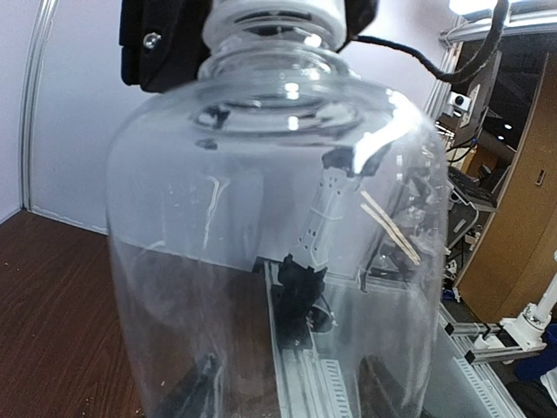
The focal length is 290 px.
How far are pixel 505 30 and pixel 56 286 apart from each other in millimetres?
993

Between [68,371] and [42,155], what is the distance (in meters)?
0.595

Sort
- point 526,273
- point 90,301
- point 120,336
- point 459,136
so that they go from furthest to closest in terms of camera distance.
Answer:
point 526,273
point 459,136
point 90,301
point 120,336

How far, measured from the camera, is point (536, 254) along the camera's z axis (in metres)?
1.852

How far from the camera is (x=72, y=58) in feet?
1.691

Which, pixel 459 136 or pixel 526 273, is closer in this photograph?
pixel 459 136

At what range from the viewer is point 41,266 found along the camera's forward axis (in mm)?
452

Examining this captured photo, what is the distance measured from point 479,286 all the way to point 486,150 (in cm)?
219.9

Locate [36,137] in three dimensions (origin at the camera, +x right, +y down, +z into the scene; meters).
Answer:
(-0.672, -0.216, 0.570)

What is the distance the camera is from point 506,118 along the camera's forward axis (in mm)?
3525

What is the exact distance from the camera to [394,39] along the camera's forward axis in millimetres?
588

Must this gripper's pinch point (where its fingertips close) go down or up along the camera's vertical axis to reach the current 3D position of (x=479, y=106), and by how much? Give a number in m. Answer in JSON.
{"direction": "up", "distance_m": 0.303}

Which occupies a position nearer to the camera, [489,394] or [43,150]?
[489,394]

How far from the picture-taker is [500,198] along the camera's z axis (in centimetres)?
239.3

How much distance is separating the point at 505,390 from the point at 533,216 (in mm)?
2243

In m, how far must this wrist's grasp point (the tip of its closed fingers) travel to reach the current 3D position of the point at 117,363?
0.403

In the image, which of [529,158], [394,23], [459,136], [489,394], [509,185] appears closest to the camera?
[489,394]

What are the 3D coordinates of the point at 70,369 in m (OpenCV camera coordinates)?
(-0.313, 0.220, 0.306)

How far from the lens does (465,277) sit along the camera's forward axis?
263.8 centimetres

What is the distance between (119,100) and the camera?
1.894 feet

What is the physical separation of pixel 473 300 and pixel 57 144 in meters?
3.224

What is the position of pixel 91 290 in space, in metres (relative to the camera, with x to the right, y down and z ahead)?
(-0.371, 0.139, 0.464)

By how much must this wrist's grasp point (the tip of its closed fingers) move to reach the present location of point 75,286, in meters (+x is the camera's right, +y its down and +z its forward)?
(-0.406, 0.078, 0.361)

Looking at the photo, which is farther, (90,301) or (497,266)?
(497,266)

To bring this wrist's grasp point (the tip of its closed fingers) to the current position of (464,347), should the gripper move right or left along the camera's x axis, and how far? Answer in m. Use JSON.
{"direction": "right", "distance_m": 0.475}

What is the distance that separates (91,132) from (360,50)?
26.68 inches

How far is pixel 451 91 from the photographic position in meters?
0.632
